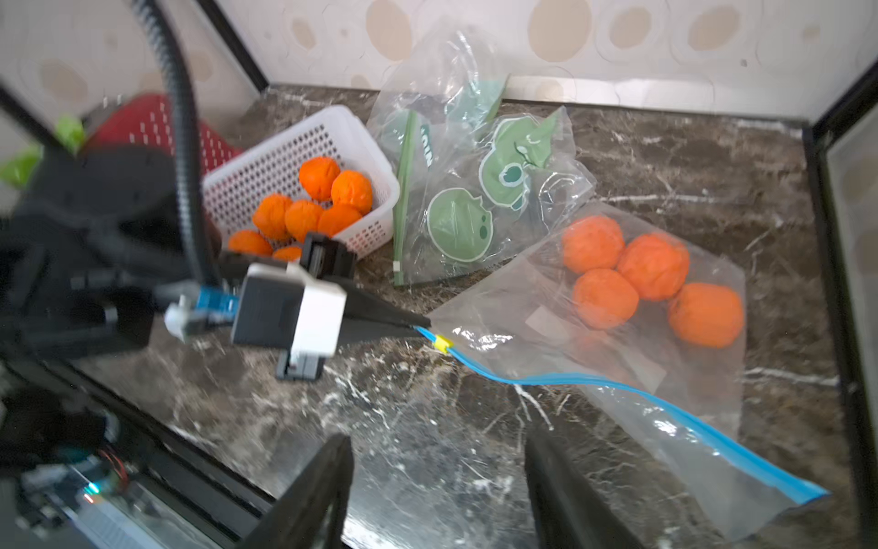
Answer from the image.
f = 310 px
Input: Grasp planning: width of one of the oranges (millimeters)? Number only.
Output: 71
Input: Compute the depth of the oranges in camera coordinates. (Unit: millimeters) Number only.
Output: 352
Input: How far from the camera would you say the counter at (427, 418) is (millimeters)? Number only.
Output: 383
